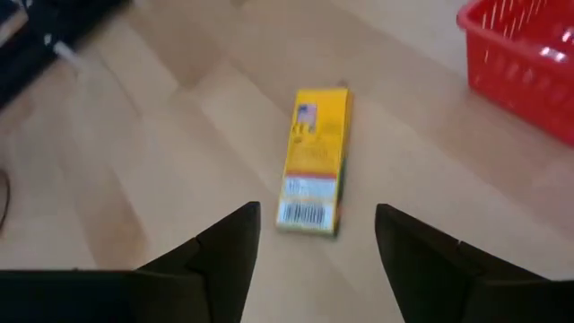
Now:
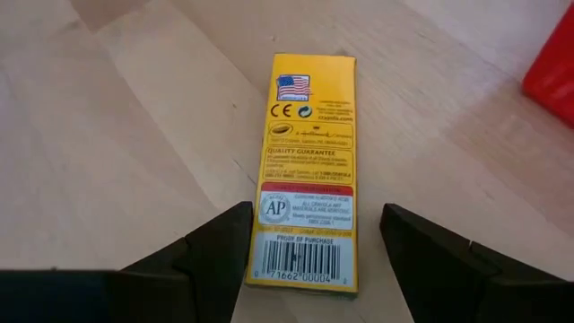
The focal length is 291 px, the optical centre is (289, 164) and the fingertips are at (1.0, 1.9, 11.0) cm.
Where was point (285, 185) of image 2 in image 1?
[298, 173]
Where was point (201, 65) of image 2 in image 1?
[252, 103]
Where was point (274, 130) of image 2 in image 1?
[294, 141]
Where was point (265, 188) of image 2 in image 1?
[287, 176]
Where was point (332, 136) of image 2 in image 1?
[327, 144]
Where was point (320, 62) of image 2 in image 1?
[325, 95]
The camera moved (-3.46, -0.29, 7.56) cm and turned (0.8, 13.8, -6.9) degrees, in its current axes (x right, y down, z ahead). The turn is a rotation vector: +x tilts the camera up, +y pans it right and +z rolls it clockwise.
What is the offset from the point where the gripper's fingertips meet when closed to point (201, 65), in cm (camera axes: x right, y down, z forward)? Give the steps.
Match in image 1: (252, 103)
Lens distortion: small
Corrected for the turn = (252, 103) rotated by (-0.8, -13.8, 6.9) degrees = (186, 95)
Shift in y = 95 - 65 = 30 px
Pixels from centre = 95 - 164 = -69 px
Depth = (focal length * move down - pixels from centre * move ahead) / shift = (291 * (-0.29) - (-69) * 7.56) / 30 = (-84.39 - (-521.64)) / 30 = 437.25 / 30 = 14.6 cm
Right of the camera = (x - centre x) * depth / focal length = (201 - 289) * 14.6 / 291 = -4.4 cm
Down from the camera = (y - centre y) * depth / focal length = (65 - 164) * 14.6 / 291 = -5.0 cm
Offset = (right, down, depth) - fingertips = (-4.4, -5.0, 14.6) - (1.0, 1.9, 11.0) = (-5.4, -6.9, 3.6) cm
Would the fingertips close on that exact spot? no
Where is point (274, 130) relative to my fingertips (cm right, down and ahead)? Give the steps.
Match in image 1: (294, 141)
Lens distortion: small
Corrected for the turn = (294, 141) rotated by (-0.8, -13.8, 6.9) degrees = (226, 141)
Shift in x = 226 - 274 = -48 px
Pixels from centre = 226 - 289 = -63 px
Depth = (focal length * move right - pixels from centre * move ahead) / shift = (291 * (-3.46) - (-63) * 7.56) / (-48) = (-1006.86 - (-476.28)) / (-48) = -530.58 / (-48) = 11.1 cm
Right of the camera = (x - centre x) * depth / focal length = (274 - 289) * 11.1 / 291 = -0.6 cm
Down from the camera = (y - centre y) * depth / focal length = (130 - 164) * 11.1 / 291 = -1.3 cm
Offset = (right, down, depth) - fingertips = (-0.6, -1.3, 11.1) - (1.0, 1.9, 11.0) = (-1.6, -3.2, 0.1) cm
Would the fingertips close on that exact spot? no
